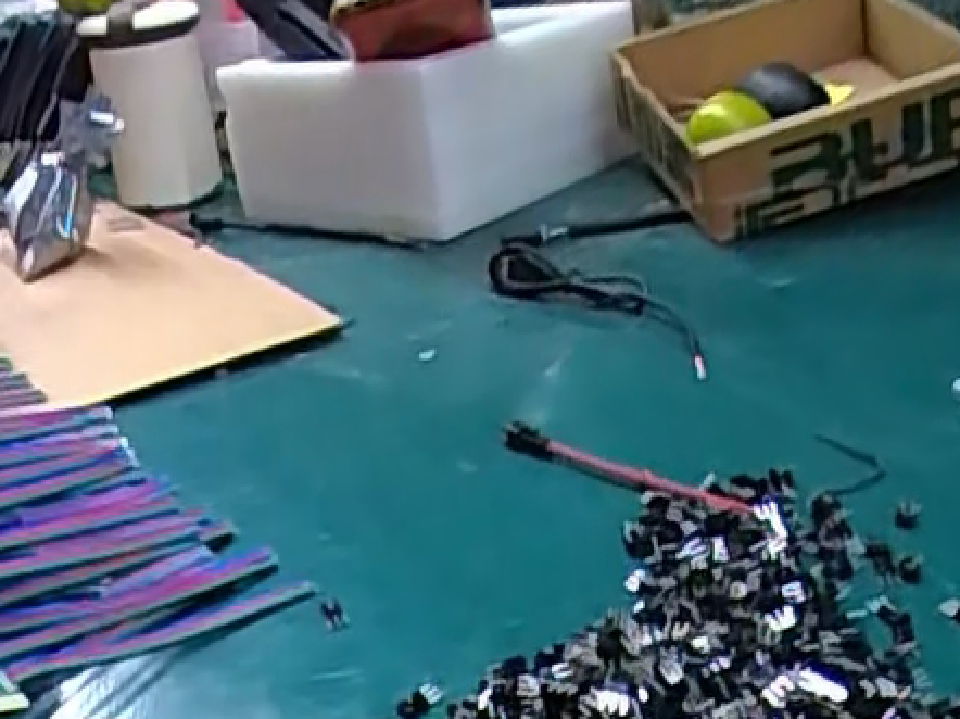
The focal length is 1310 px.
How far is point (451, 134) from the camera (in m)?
0.741
